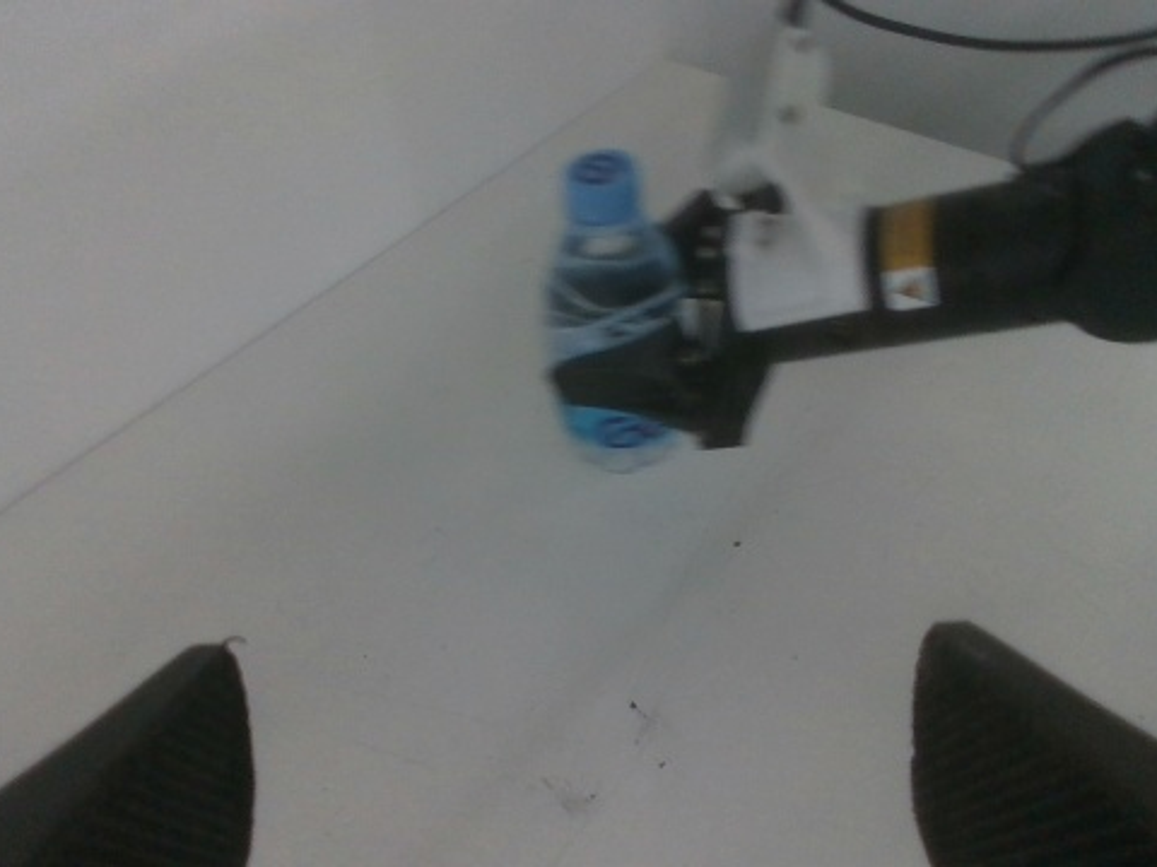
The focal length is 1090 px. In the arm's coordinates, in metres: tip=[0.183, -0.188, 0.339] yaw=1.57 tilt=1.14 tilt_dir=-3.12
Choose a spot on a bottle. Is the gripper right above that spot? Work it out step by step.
Bottle: pixel (613, 285)
Going straight down, the gripper lands: below the image
Gap right in the image ≈ 0.012 m
Gap up in the image ≈ 0.284 m
Image right, in the arm's axes = (cos(yaw), sin(yaw)) = (cos(1.57), sin(1.57)) = (0.001, 1.000)
Image up, in the arm's axes = (-sin(yaw), cos(yaw)) = (-1.000, 0.001)
Move = gap right × image right + gap up × image up = 0.012 × (0.001, 1.000) + 0.284 × (-1.000, 0.001) = (-0.284, 0.012) m
New position = tip + move = (0.183, -0.188) + (-0.284, 0.012) = (-0.101, -0.176) m
Length of the move = √((-0.284)² + 0.012²) = 0.284 m
Lined up (within 0.02 m)? 0.284 ≥ 0.02, so no
